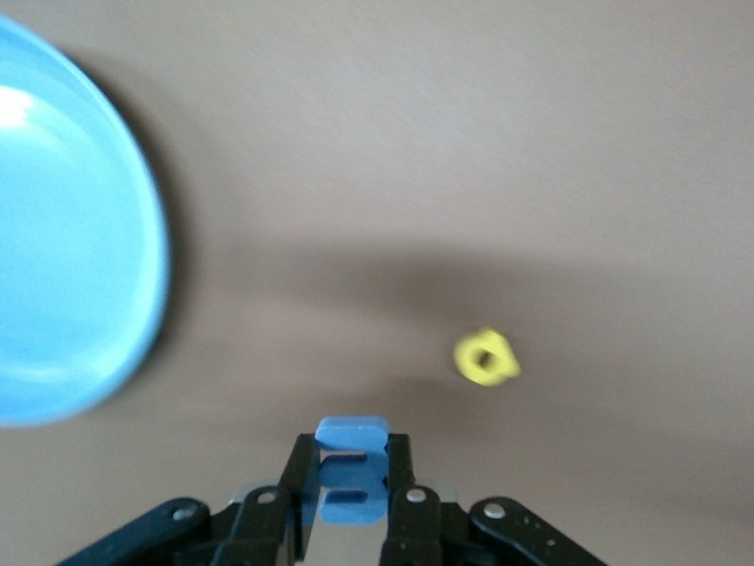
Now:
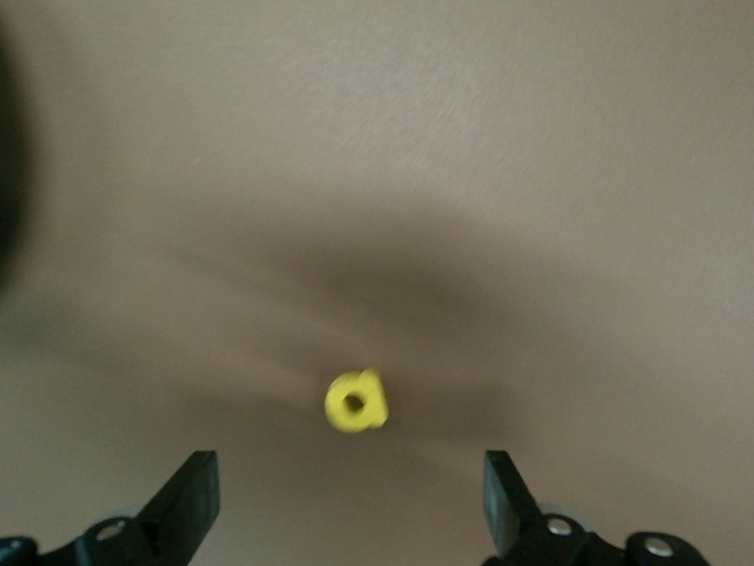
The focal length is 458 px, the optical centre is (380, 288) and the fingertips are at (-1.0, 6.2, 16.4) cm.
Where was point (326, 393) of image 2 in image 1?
[455, 356]
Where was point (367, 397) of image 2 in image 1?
[492, 351]
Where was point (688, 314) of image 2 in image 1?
out of view
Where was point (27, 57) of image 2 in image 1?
[173, 142]
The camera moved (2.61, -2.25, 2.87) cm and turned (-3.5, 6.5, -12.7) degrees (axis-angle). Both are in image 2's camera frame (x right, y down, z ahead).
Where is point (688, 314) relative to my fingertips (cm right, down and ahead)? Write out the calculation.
In image 1: out of view, so can't triangulate
Depth by eye ≈ 19.4 cm
Right of the camera ≈ 13.2 cm
Down from the camera ≈ 1.1 cm
Offset = (right, down, depth) − fingertips = (13.2, 1.1, 19.4) − (-1.0, 6.2, 16.4) = (14.2, -5.1, 3.0) cm
Between the fingers? no
